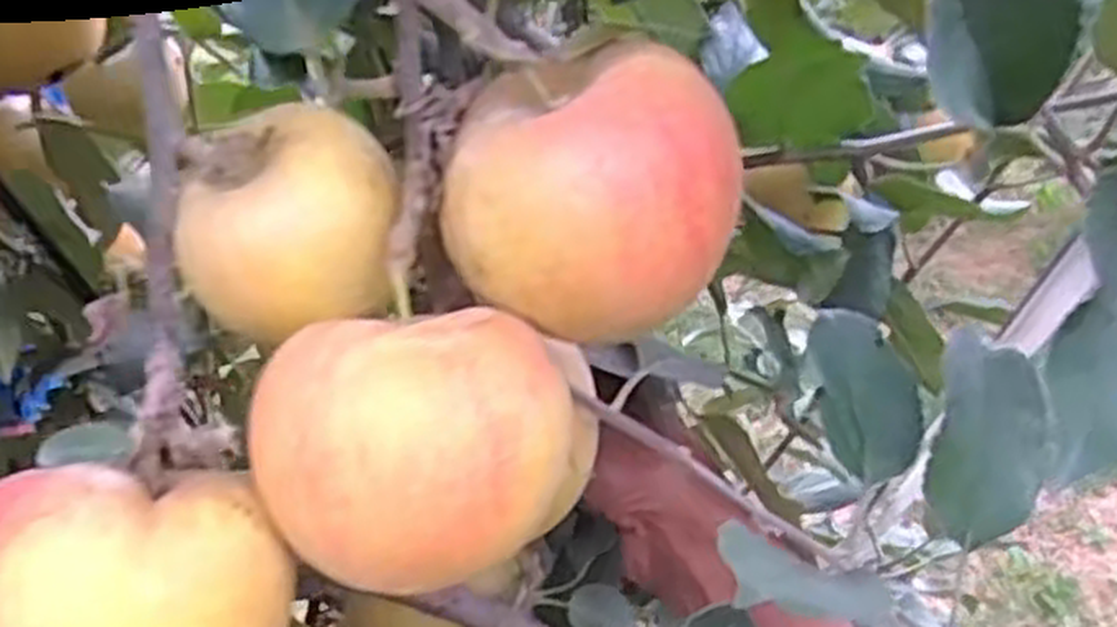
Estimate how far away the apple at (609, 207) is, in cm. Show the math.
Edges: (623, 34), (621, 340)
Physical span: about 7.0 cm
Span in pixels = sqrt((623 - 621)^2 + (340 - 34)^2) = 306 px
Focal length: about 1050 px
Distance = focal length * physical span / span in pixels = 1050 * 7.0 / 306 = 24.0 cm
